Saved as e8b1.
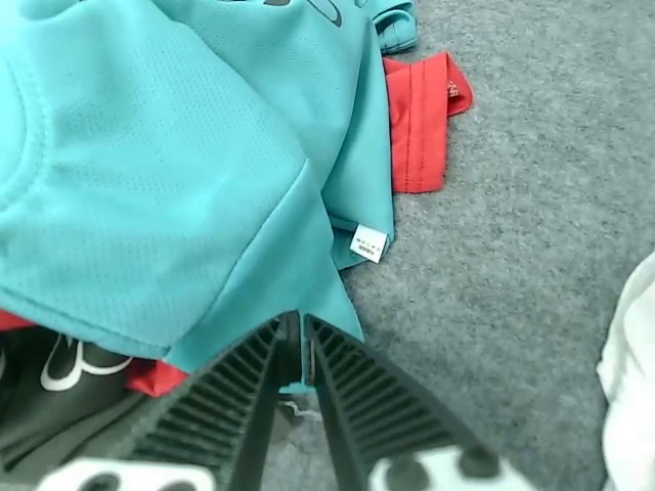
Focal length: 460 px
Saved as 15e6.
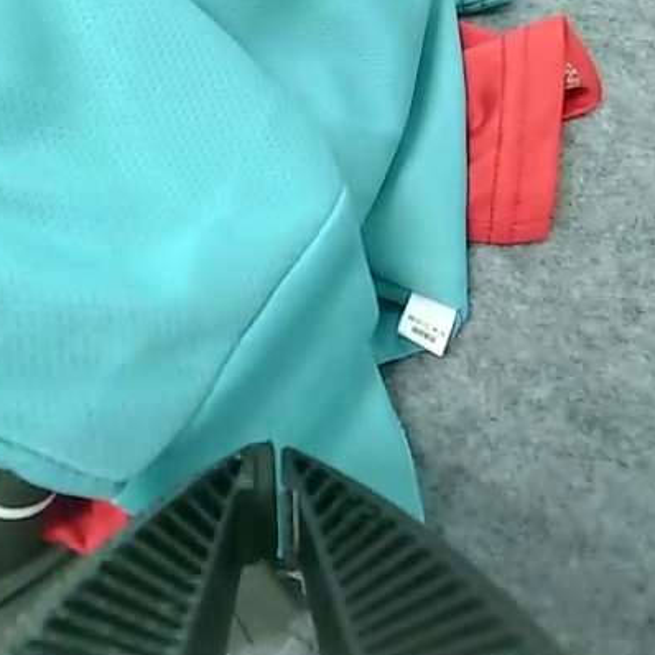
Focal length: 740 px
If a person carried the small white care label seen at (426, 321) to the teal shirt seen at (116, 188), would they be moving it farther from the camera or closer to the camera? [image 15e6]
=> closer
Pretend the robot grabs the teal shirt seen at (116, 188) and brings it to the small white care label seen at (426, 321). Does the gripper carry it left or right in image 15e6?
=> right
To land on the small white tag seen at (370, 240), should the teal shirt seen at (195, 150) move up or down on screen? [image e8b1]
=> down
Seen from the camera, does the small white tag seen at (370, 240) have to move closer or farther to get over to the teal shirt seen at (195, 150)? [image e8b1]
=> closer
